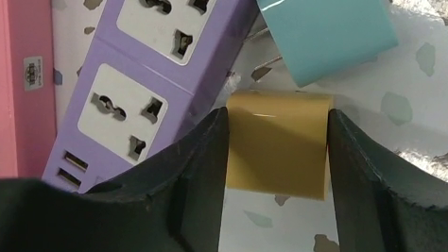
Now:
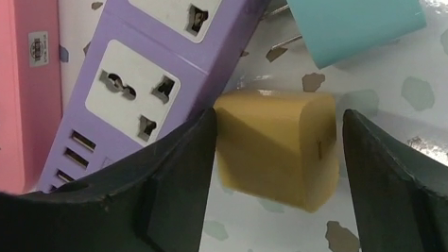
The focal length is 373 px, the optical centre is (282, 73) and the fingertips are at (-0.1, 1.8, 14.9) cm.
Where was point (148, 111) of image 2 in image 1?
[138, 131]
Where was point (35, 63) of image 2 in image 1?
[30, 87]
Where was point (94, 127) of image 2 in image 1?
[87, 148]
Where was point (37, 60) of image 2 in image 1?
[31, 84]
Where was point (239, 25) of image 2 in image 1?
[223, 48]
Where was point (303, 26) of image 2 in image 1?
[283, 48]
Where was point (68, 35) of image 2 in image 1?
[62, 59]
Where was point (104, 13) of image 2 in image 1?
[95, 38]
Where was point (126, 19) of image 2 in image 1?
[115, 44]
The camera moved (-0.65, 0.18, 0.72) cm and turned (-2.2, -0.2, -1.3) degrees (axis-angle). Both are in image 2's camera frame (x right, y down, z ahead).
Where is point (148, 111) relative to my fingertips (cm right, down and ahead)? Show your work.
Match in image 1: (138, 131)
Lens distortion: small
Corrected for the turn = (138, 131) rotated by (2.2, 0.2, 1.3) degrees = (139, 113)
Disparity in x = 139 - 148 = -9 px, too small to triangulate
Depth: about 14.5 cm
Right of the camera = (x - centre x) * depth / focal length = (148 - 282) * 14.5 / 373 = -5.2 cm
Down from the camera = (y - centre y) * depth / focal length = (111 - 73) * 14.5 / 373 = 1.5 cm
From the fingertips = (right, down, depth) - fingertips = (-5.2, 1.5, 14.5) - (-0.1, 1.8, 14.9) = (-5.1, -0.3, -0.4) cm
Would closing now pinch that exact spot? no
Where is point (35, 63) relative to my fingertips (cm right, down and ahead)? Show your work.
Match in image 1: (30, 87)
Lens distortion: small
Corrected for the turn = (30, 87) rotated by (2.2, 0.2, 1.3) degrees = (32, 67)
Disparity in y = 67 - 63 = 4 px, too small to triangulate
Depth: about 16.9 cm
Right of the camera: about -11.4 cm
Down from the camera: about -0.5 cm
From the fingertips = (right, down, depth) - fingertips = (-11.4, -0.5, 16.9) - (-0.1, 1.8, 14.9) = (-11.3, -2.3, 2.0) cm
Would closing now pinch that exact spot? no
